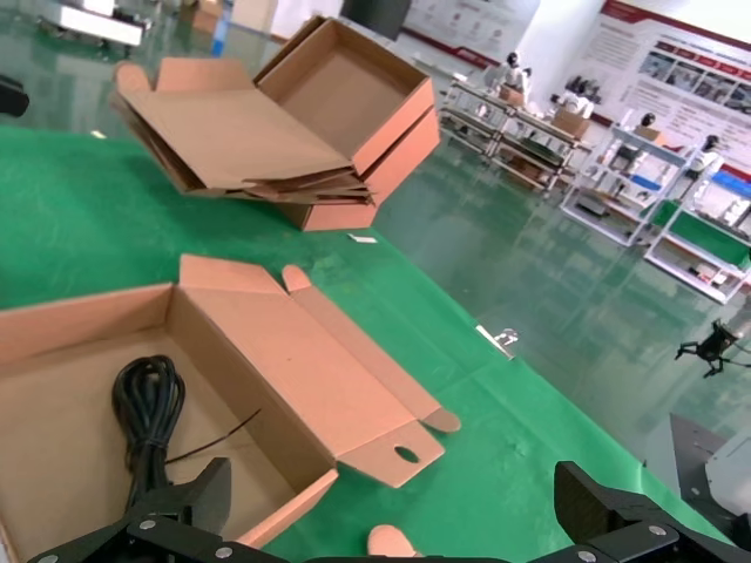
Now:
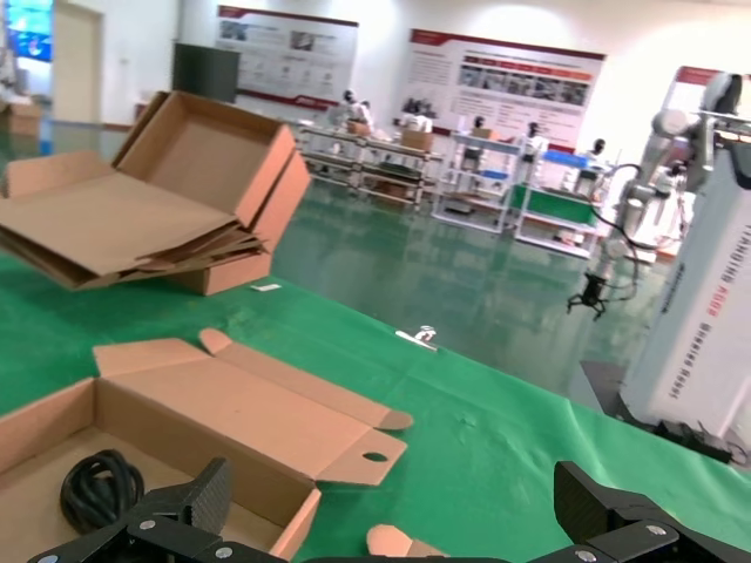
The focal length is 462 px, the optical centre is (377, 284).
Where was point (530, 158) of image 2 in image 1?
[695, 175]
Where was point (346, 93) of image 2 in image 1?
[511, 55]
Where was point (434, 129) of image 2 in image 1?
[593, 116]
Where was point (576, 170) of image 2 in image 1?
[746, 203]
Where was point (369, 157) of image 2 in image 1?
[512, 129]
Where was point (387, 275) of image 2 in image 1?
[493, 255]
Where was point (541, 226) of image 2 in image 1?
[679, 253]
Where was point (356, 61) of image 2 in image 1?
[532, 23]
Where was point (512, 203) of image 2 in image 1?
[654, 218]
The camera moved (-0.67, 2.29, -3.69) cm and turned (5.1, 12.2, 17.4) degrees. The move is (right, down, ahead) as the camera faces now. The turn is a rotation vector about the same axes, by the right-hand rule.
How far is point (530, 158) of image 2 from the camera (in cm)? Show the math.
Match in image 1: (695, 175)
Lens distortion: small
With the camera's turn undone = (695, 175) rotated by (-5.1, -12.2, -17.4) degrees = (529, 161)
Parallax in y = 161 − 158 = 3 px, too small to triangulate
Estimated depth ≈ 478.1 cm
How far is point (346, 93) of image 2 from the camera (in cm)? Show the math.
Match in image 1: (511, 55)
Lens distortion: small
With the camera's turn undone = (511, 55) rotated by (-5.1, -12.2, -17.4) degrees = (344, 95)
Parallax in x = 344 − 346 = -2 px, too small to triangulate
Estimated depth ≈ 565.9 cm
